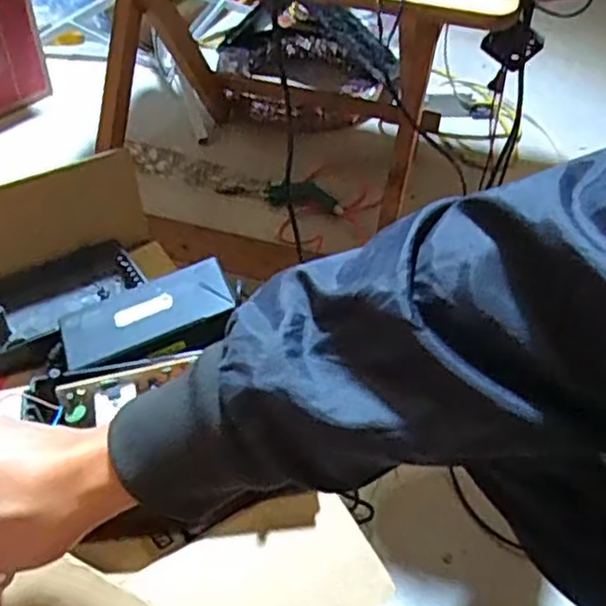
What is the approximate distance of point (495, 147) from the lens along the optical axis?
4.371 feet

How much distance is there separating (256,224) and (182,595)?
0.81 metres

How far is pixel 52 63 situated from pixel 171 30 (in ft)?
1.50

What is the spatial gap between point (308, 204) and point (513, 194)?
91.1 centimetres

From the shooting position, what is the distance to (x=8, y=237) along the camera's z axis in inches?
26.11

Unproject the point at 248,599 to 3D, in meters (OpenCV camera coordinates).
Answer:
(-0.038, 0.213, 0.522)

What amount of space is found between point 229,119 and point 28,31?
1.300 ft

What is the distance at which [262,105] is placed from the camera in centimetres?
133.0

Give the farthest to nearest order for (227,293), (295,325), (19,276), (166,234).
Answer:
(166,234) > (19,276) > (227,293) > (295,325)

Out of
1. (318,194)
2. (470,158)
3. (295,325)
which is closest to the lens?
(295,325)

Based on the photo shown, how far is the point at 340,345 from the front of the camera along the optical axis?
319 millimetres

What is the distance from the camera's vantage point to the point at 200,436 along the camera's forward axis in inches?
13.39

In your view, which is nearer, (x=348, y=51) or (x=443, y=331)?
(x=443, y=331)

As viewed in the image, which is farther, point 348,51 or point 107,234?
point 348,51

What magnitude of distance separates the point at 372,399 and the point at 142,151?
1091 mm

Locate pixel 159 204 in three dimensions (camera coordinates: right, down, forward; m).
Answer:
(-0.259, -0.181, 1.270)

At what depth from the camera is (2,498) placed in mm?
355

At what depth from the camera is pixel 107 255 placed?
2.367 ft

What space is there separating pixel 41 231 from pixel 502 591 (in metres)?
0.63

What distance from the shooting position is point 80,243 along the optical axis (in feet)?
2.32

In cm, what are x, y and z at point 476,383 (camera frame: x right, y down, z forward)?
(7.1, 3.2, 28.8)

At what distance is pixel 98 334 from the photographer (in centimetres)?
60.8

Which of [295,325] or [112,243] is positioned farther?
[112,243]
